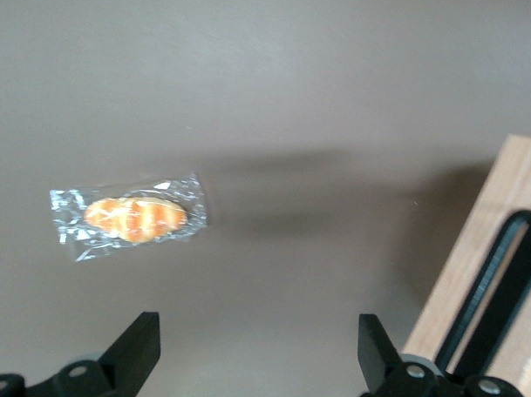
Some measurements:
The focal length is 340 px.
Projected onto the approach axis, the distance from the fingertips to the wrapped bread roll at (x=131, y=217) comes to 284 mm.
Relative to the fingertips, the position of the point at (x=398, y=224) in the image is higher.
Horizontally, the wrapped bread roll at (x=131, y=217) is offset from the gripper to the left.
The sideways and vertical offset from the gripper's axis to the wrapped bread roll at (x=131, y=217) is 186 mm left and 26 mm down.
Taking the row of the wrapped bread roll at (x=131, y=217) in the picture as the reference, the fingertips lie below it.
